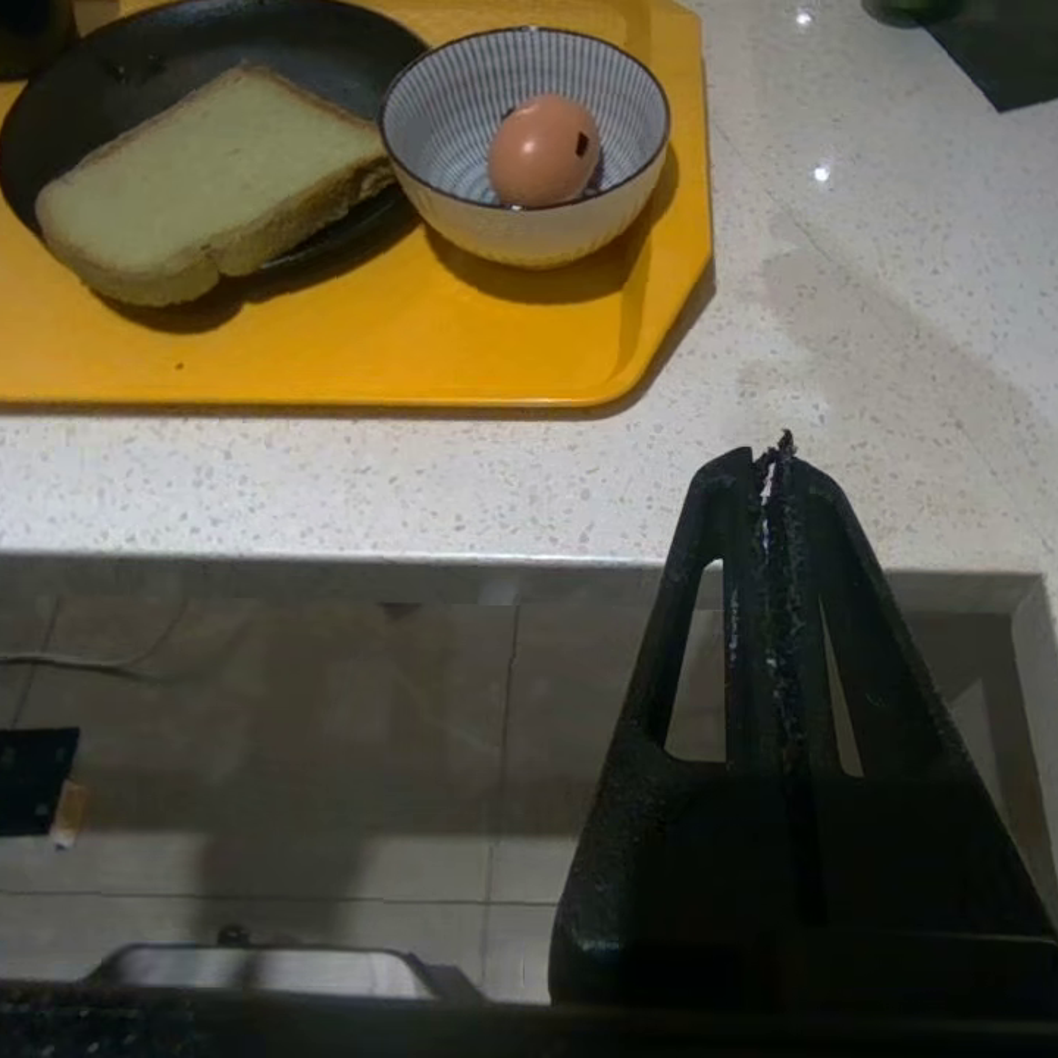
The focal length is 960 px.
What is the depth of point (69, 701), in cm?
120.5
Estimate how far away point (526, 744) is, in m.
1.195
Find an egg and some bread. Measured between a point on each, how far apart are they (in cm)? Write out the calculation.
Egg: pixel (544, 149), depth ≈ 38.8 cm
Bread: pixel (199, 196), depth ≈ 38.7 cm
Difference across the image ≈ 14.3 cm
Depth difference = 38.8 − 38.7 = 0.1 cm
Total distance = √(difference across the image² + depth difference²) = √(14.3² + 0.1²) = 14.3 cm
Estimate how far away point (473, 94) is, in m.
0.406
